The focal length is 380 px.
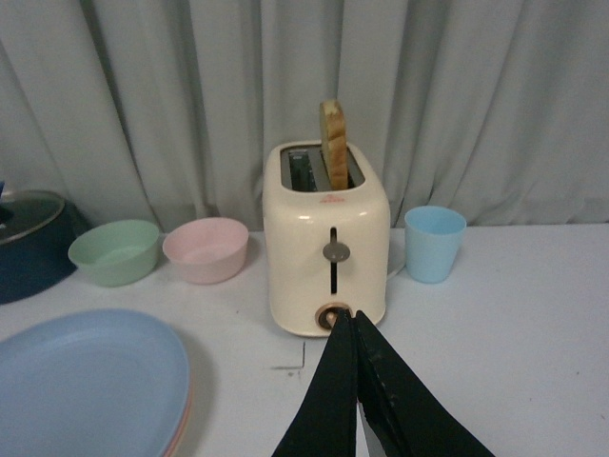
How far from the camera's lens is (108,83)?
19.60 inches

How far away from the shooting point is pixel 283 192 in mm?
377

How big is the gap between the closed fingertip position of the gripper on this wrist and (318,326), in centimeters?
30.6

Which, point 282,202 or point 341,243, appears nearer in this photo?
point 341,243

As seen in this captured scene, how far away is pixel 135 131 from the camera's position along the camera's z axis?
0.527m

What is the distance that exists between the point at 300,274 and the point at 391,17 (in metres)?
0.307

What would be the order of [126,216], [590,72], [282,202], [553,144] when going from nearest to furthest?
[282,202] < [590,72] < [553,144] < [126,216]

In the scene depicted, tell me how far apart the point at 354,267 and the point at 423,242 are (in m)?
0.146

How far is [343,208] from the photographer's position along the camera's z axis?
0.349 metres

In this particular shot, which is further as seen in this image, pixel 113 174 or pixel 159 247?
pixel 159 247

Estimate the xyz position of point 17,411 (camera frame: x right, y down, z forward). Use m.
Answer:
(-0.267, 0.166, 0.350)

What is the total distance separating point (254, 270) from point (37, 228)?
0.941 ft

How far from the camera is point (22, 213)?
1.679 feet

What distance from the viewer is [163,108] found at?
1.654 ft

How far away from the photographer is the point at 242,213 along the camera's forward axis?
59.9 centimetres

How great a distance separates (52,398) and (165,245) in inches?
8.89

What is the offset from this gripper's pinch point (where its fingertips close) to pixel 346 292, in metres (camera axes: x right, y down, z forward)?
(0.034, 0.038, 0.283)

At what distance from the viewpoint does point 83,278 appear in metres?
0.540

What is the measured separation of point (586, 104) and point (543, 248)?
0.208 metres

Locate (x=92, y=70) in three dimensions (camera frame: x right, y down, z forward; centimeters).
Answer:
(-26.5, -20.2, 46.8)

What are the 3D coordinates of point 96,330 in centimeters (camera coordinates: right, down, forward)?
(-22.8, 10.7, 41.1)

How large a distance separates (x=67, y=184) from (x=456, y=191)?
0.586 metres

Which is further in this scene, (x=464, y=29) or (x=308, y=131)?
(x=308, y=131)

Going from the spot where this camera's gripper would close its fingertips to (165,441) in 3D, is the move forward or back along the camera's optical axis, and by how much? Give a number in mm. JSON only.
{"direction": "forward", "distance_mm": 184}

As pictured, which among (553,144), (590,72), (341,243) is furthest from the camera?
(553,144)

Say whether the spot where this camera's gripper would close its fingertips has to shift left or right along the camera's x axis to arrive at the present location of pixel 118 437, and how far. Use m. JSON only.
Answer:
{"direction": "left", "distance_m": 0.169}

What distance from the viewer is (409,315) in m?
0.458
